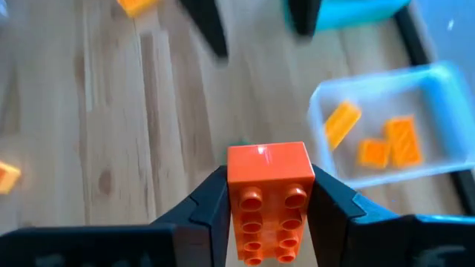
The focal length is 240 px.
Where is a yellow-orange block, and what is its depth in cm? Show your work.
Position in the image: (345, 116)
Edge pixels: (329, 117), (348, 131)
Span in pixels = √((348 − 329)² + (131 − 117)²) = 24 px
True span ≈ 3.2 cm
Distance from the camera = focal length × true span ÷ span in pixels = 240 × 3.2 ÷ 24 = 32.0 cm
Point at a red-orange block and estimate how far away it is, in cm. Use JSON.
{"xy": [271, 176], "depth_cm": 8.7}
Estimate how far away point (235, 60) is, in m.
0.371
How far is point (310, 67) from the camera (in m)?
0.370
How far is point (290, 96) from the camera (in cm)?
35.9
